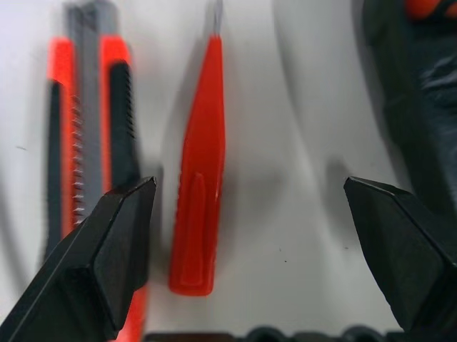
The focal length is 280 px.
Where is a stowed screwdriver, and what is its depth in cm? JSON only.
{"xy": [203, 149], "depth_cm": 10.4}
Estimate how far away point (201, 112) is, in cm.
10.5
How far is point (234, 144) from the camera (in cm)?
10.8
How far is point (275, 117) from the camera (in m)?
0.111
